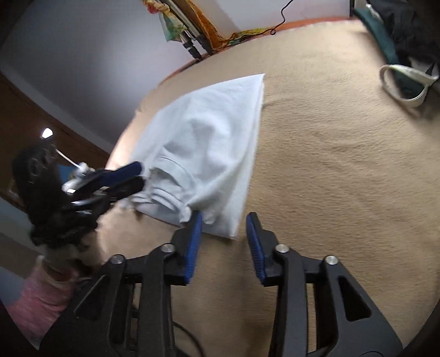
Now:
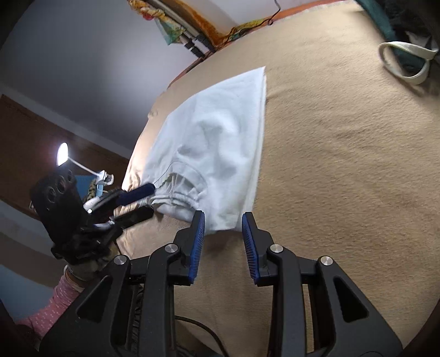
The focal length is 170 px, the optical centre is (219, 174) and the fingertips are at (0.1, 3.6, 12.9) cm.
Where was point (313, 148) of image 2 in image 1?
[308, 159]
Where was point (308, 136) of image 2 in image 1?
[303, 146]
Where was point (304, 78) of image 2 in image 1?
[303, 89]
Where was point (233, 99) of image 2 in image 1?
[228, 101]
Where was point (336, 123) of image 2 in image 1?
[332, 136]
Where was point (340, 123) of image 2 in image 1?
[337, 137]
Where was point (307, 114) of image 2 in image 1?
[304, 124]
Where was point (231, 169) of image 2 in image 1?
[221, 171]
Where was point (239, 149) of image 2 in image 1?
[231, 152]
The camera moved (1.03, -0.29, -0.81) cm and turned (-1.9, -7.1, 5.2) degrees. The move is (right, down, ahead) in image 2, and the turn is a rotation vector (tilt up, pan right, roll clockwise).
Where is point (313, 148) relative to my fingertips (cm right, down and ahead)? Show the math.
Match in image 1: (308, 159)
Lens distortion: too large to triangulate
Depth: about 13.5 cm
Right of the camera: about 8.5 cm
Down from the camera: about -2.3 cm
Offset = (right, down, depth) - fingertips = (8.5, -2.3, 13.5) - (0.1, 3.6, 12.9) = (8.4, -5.9, 0.6) cm
Would the fingertips close on that exact spot? no
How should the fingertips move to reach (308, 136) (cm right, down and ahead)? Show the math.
Match in image 1: (303, 146)
Lens distortion: too large to triangulate
Depth: about 14.2 cm
Right of the camera: about 8.4 cm
Down from the camera: about -3.6 cm
Offset = (right, down, depth) - fingertips = (8.4, -3.6, 14.2) - (0.1, 3.6, 12.9) = (8.3, -7.2, 1.3) cm
Would the fingertips close on that exact spot? no
